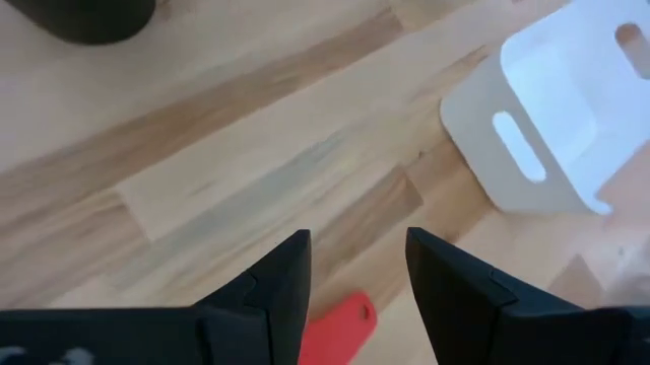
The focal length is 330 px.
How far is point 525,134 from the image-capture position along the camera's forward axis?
23.2 centimetres

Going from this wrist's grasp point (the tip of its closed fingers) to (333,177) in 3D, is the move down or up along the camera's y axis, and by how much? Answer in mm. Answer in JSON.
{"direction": "up", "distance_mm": 25}

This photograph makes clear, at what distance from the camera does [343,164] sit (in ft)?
0.889

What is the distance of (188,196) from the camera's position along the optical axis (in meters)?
0.225

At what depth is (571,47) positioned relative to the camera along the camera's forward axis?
0.352 metres

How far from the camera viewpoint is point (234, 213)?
234 millimetres

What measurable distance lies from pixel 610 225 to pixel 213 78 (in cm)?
43.1

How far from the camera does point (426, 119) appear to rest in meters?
0.307

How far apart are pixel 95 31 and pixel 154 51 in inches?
1.40

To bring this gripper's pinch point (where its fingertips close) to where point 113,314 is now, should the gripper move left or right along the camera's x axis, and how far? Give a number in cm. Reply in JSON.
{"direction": "left", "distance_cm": 3.3}

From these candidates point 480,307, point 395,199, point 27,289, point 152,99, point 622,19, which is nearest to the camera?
point 480,307

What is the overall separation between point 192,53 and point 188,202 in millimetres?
113

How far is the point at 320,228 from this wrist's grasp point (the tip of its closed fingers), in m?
0.146

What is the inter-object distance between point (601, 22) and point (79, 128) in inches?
18.18

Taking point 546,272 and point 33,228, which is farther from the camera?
point 546,272

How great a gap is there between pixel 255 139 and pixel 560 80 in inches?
13.54

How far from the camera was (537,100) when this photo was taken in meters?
0.347

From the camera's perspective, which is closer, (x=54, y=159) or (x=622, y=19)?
(x=54, y=159)

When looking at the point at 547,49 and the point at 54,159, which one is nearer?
the point at 54,159

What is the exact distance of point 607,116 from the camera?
0.357 metres

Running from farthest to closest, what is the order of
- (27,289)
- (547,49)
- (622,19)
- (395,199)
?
(547,49), (622,19), (395,199), (27,289)

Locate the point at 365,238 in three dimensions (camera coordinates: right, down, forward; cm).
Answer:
(3.0, 4.3, 26.5)

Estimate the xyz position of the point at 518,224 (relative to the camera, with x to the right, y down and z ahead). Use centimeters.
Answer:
(18.8, 3.8, 32.2)

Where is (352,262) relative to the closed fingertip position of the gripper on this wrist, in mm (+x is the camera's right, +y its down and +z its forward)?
(10, 41, 148)

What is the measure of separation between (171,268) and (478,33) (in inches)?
14.50

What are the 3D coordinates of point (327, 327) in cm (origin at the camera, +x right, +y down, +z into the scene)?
(0.0, 10.2, 23.4)

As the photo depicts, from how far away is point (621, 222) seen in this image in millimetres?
362
